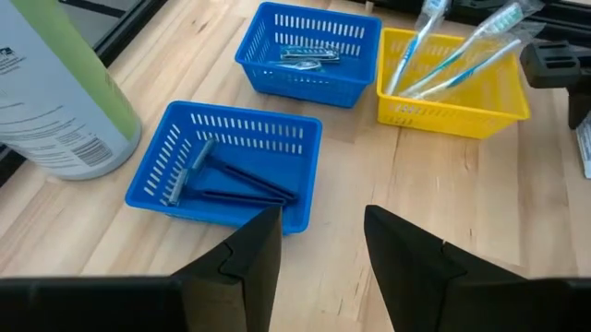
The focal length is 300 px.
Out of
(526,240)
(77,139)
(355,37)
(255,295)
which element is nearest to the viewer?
(255,295)

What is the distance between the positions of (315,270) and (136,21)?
423 millimetres

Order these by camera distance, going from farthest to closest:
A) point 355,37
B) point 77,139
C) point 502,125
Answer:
point 355,37
point 502,125
point 77,139

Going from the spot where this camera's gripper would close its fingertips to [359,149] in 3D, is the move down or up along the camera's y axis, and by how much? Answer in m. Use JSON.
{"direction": "up", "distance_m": 0.041}

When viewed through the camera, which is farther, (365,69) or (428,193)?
(365,69)

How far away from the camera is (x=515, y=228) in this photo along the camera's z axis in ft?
0.970

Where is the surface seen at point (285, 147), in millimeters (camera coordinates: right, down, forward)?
(-13, -23, 319)

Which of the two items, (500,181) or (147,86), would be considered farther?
(147,86)

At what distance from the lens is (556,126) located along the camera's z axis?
0.358 metres

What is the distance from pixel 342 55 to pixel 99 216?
0.344 meters

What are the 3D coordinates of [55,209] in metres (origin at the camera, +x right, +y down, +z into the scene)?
(-0.245, 0.041, 0.299)

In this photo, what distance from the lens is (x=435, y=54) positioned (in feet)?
1.192

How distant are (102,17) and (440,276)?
235.9 cm

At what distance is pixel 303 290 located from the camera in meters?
0.265

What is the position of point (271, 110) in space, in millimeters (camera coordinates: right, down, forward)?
(-32, -71, 364)

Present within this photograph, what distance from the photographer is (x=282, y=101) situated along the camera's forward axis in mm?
370

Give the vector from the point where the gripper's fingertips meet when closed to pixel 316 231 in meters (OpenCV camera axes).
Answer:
(0.008, 0.042, 0.183)

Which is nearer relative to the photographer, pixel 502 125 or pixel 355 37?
pixel 502 125

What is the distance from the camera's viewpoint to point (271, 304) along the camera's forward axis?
0.087m

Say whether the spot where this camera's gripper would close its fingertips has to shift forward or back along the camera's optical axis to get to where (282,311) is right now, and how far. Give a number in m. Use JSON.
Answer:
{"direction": "forward", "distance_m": 0.148}

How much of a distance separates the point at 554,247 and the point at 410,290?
31.2cm

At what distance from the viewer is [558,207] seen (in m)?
0.307

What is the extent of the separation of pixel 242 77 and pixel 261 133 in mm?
121

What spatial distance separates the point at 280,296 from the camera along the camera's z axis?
0.263 m

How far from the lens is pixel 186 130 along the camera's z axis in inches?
12.32

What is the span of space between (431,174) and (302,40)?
23.9cm

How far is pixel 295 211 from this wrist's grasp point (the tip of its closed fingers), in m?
0.188
